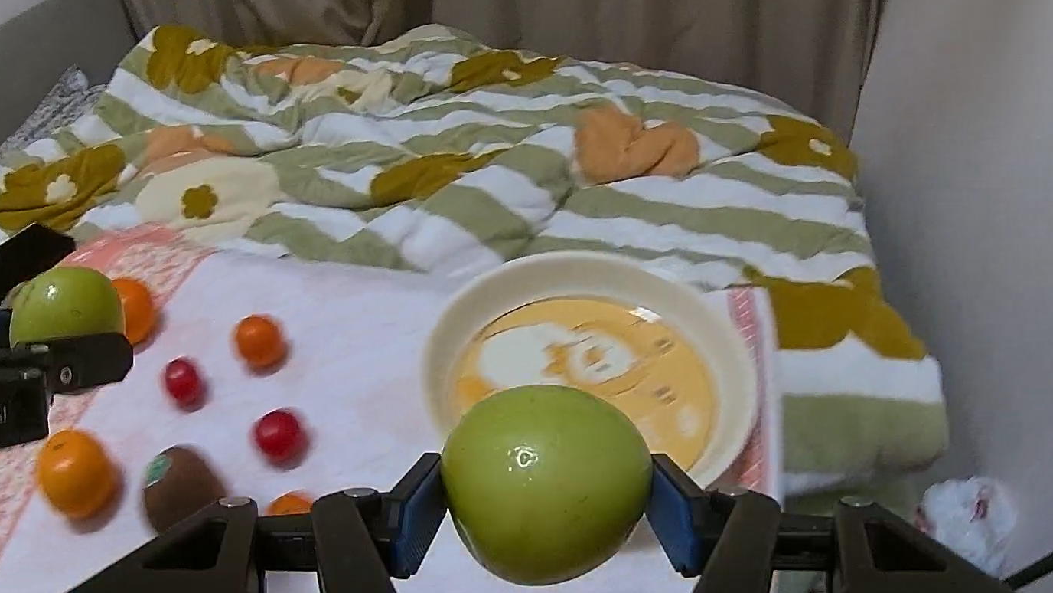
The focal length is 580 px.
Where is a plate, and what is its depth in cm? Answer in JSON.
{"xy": [594, 323], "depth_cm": 39.0}
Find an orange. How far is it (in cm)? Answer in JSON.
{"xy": [135, 299], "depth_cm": 36.2}
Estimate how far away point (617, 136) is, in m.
0.901
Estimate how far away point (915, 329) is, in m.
0.851
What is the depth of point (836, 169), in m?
0.933
